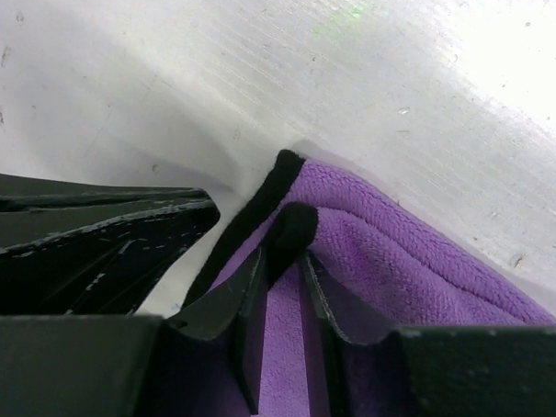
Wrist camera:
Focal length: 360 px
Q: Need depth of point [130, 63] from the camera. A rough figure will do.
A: Roughly 16 centimetres.
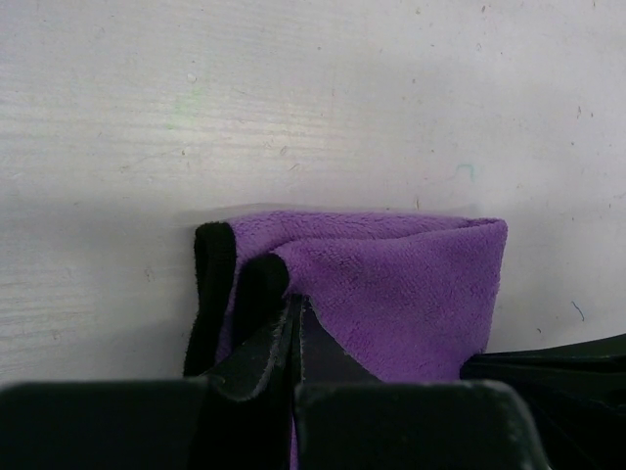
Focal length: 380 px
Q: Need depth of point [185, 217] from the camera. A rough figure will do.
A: Roughly 14 centimetres.
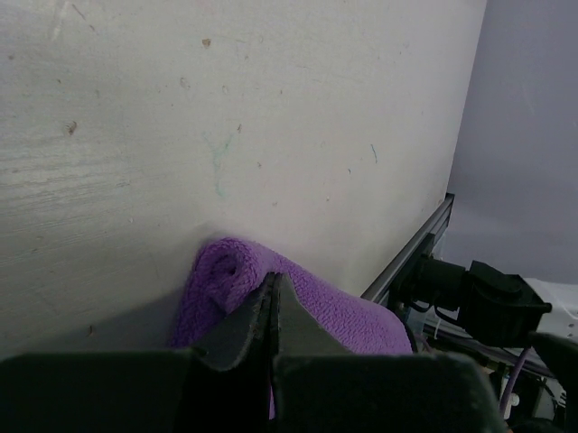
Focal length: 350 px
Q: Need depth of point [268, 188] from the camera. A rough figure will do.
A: Roughly 16 centimetres.
